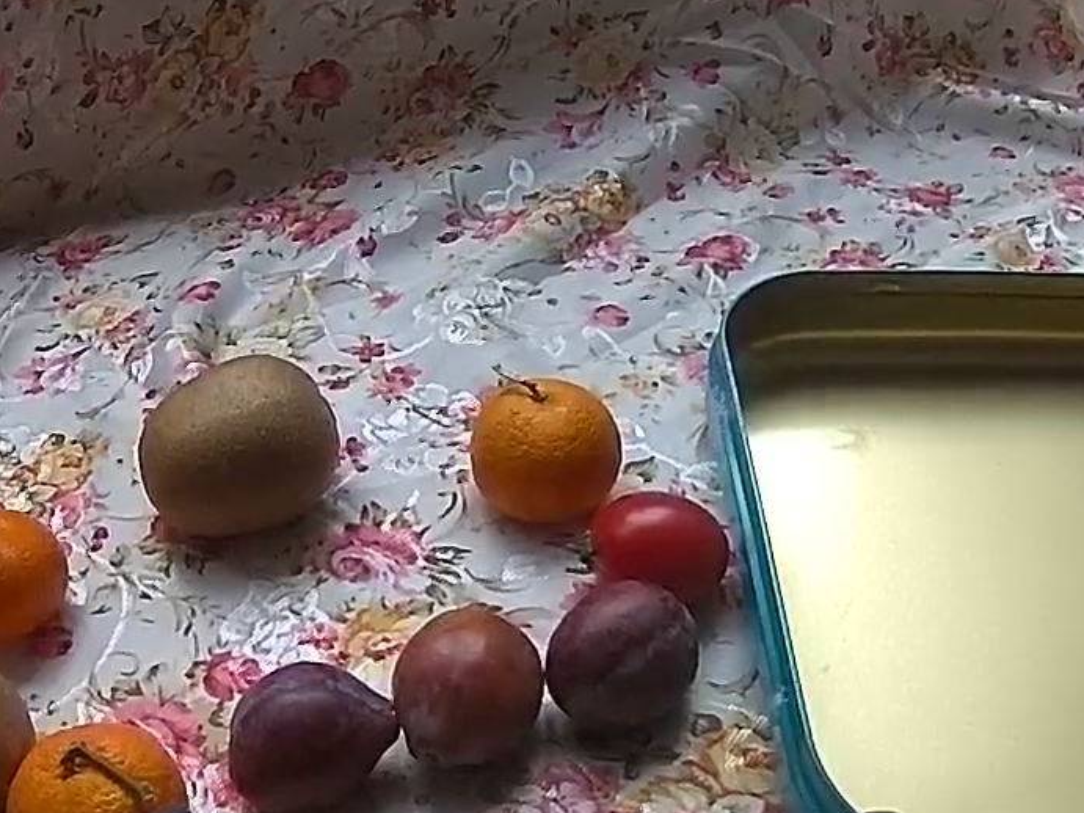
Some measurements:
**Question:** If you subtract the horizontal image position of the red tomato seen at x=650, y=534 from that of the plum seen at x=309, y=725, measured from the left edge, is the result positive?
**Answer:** No.

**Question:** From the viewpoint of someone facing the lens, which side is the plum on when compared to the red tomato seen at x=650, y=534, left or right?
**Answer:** Right.

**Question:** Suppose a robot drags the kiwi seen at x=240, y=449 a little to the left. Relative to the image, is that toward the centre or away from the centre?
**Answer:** Away from the centre.

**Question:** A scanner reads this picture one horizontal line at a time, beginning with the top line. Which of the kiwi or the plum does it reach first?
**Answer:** The kiwi.

